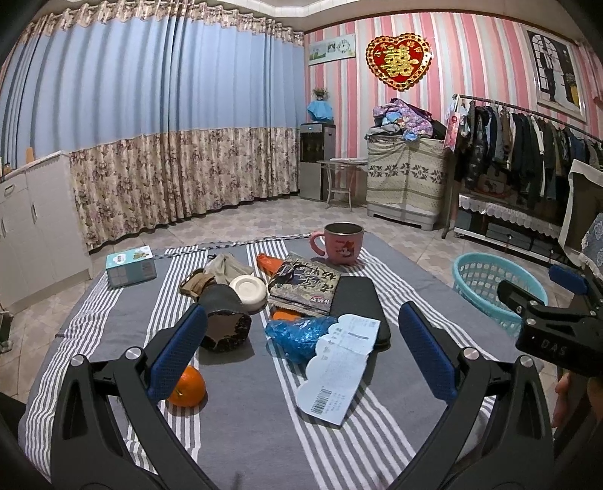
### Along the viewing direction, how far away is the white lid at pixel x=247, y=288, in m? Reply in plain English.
From the lens, the white lid at pixel x=247, y=288 is about 0.341 meters away.

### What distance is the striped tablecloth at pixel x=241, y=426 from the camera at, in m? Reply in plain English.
The range from the camera to the striped tablecloth at pixel x=241, y=426 is 0.161 meters.

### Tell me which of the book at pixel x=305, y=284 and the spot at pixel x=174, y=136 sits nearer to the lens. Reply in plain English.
Of the book at pixel x=305, y=284 and the spot at pixel x=174, y=136, the shallower in depth is the book at pixel x=305, y=284.

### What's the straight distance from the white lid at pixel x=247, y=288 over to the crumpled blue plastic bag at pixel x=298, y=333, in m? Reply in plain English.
The vector from the white lid at pixel x=247, y=288 to the crumpled blue plastic bag at pixel x=298, y=333 has a length of 0.133 meters.

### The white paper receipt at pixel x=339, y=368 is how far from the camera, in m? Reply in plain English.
The white paper receipt at pixel x=339, y=368 sits 0.195 meters from the camera.

